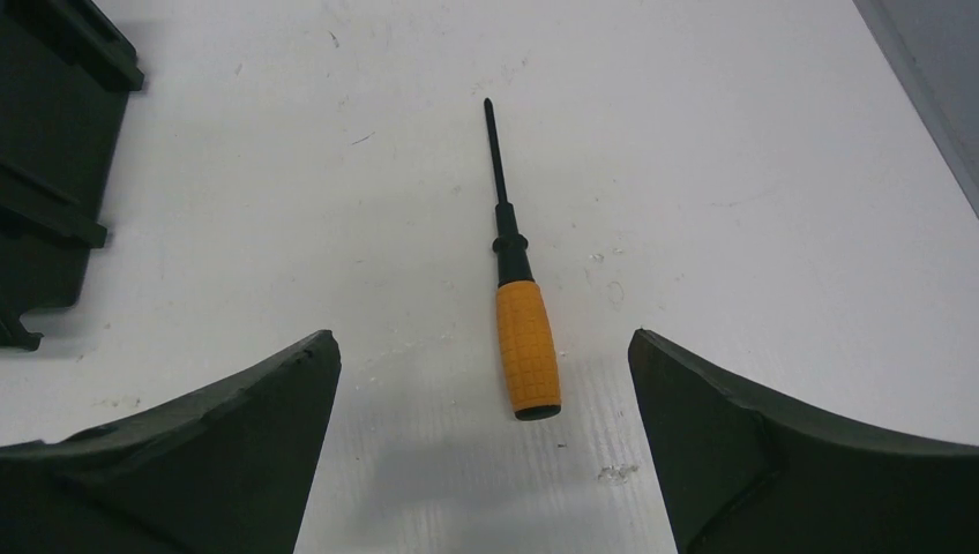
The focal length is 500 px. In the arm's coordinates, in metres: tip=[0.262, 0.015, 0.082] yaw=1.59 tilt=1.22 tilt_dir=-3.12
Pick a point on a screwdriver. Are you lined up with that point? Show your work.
Screwdriver: at (528, 357)
Where the gripper would land if lowered vertically: (490, 377)
Gap right in the image ≈ 0.015 m
Gap up in the image ≈ 0.005 m
Image right, in the arm's axes = (cos(yaw), sin(yaw)) = (cos(1.59), sin(1.59)) = (-0.019, 1.000)
Image up, in the arm's axes = (-sin(yaw), cos(yaw)) = (-1.000, -0.019)
Move = gap right * image right + gap up * image up = 0.015 * (-0.019, 1.000) + 0.005 * (-1.000, -0.019) = (-0.005, 0.015) m
Goal = tip + move = (0.262, 0.015) + (-0.005, 0.015) = (0.257, 0.030) m
Length of the move = sqrt((-0.005)^2 + 0.015^2) = 0.016 m
Lined up (within 0.02 m)? 0.016 < 0.02, so yes
